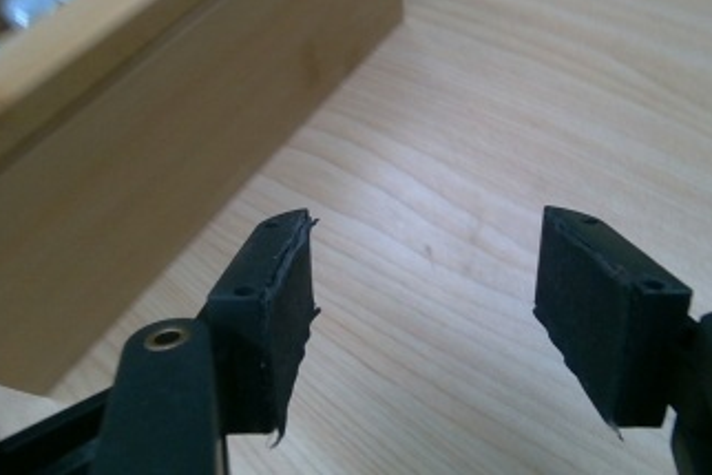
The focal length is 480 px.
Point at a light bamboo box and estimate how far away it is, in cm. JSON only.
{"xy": [98, 135], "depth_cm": 14.0}
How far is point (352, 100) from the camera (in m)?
0.227
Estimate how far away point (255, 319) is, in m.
0.069
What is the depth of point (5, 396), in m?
0.166
